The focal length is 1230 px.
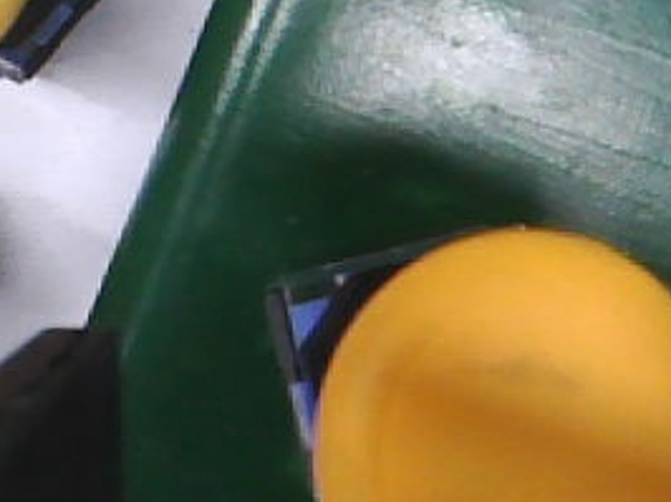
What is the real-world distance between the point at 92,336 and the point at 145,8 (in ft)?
0.448

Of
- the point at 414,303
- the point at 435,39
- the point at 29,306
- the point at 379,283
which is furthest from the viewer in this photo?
the point at 29,306

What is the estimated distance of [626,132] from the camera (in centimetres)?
18.1

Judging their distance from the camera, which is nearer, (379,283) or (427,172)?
(379,283)

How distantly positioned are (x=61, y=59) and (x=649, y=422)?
6.45 inches

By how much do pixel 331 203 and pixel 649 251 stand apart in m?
0.049

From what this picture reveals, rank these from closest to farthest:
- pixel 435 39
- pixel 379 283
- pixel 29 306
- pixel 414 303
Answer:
pixel 414 303 < pixel 379 283 < pixel 435 39 < pixel 29 306

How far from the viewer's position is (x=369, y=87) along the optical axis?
17.9cm

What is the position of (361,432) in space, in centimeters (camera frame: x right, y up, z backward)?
(0.3, -1.6, -11.6)

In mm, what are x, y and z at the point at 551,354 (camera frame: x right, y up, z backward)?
(20, -9, -114)

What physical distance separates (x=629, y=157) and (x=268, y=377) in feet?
0.206

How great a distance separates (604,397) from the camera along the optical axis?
0.114 m

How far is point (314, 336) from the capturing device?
0.151 metres

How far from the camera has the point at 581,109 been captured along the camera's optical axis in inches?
7.11

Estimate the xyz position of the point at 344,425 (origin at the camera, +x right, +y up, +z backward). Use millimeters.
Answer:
(1, -16, -117)

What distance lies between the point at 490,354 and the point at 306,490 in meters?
0.083

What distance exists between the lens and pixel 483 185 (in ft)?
0.598

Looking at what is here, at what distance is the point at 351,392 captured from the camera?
0.383 feet

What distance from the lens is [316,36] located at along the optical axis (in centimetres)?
17.8

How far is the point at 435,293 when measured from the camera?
0.116 m

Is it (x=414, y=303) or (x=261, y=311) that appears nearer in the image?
(x=414, y=303)

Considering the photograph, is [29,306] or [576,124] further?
[29,306]

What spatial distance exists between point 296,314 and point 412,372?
40 millimetres
